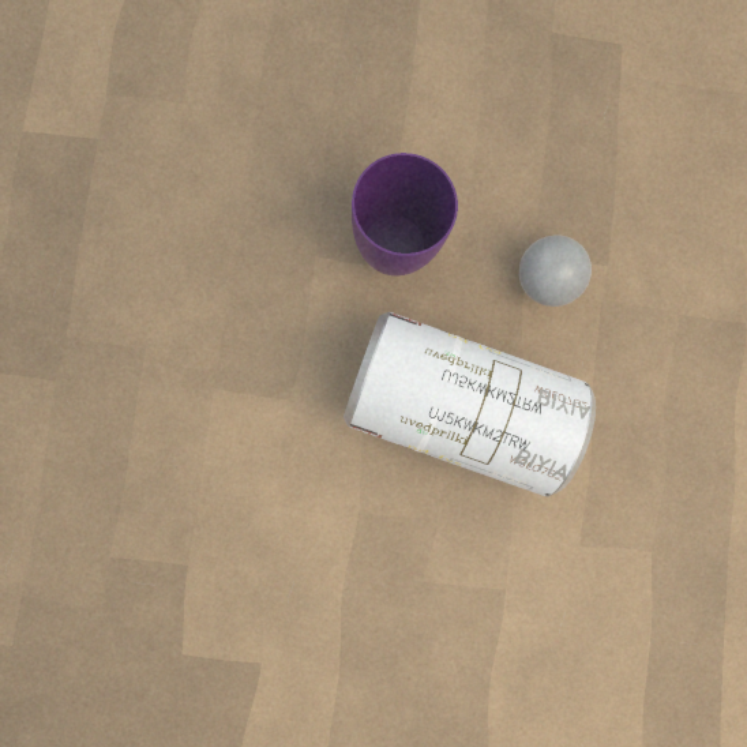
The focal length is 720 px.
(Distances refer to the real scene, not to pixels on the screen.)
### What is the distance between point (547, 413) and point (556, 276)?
0.08 metres

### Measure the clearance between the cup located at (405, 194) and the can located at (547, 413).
0.02 metres

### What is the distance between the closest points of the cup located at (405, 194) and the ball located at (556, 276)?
0.05 metres

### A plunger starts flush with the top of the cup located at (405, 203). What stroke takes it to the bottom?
0.07 metres

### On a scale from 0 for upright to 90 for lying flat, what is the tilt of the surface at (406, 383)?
81°

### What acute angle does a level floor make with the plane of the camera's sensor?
8°

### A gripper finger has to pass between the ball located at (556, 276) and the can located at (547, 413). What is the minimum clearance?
0.04 metres

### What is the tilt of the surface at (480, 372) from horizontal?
24°

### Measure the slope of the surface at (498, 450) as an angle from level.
39°

